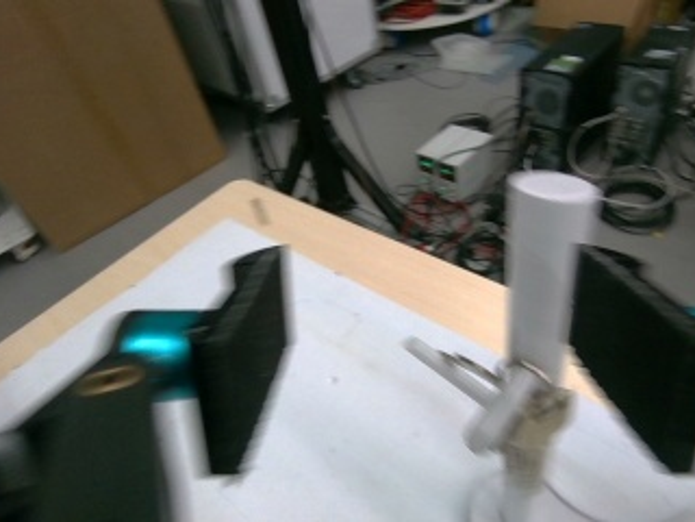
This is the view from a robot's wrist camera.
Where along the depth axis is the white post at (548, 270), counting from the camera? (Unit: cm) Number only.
11.7
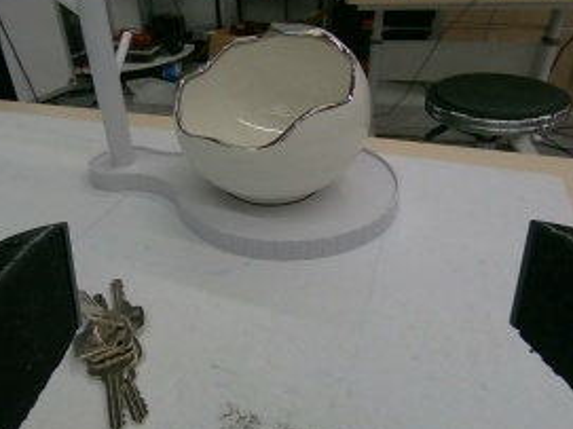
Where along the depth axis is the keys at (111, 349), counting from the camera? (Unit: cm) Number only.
22.1
